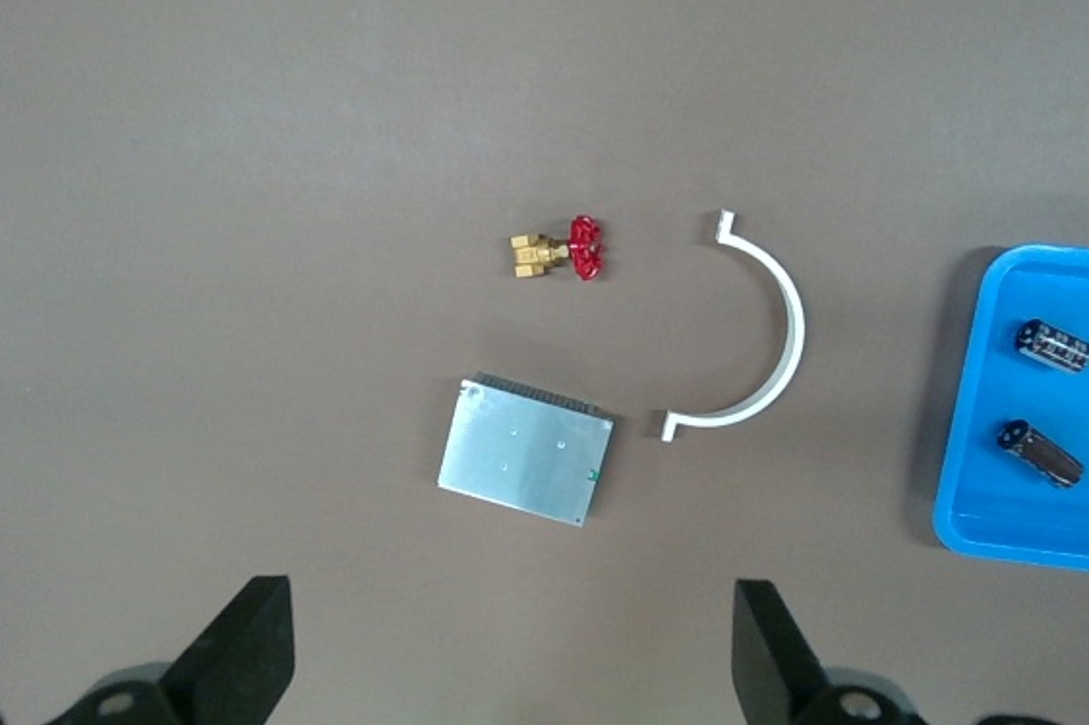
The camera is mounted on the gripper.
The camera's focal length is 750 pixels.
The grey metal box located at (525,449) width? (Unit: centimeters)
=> ~13.0 cm
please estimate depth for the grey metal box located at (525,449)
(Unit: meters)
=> ~0.630 m
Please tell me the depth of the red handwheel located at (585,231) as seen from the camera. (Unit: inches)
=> ~23.3 in
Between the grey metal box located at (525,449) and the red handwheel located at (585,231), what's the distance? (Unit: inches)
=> ~7.4 in
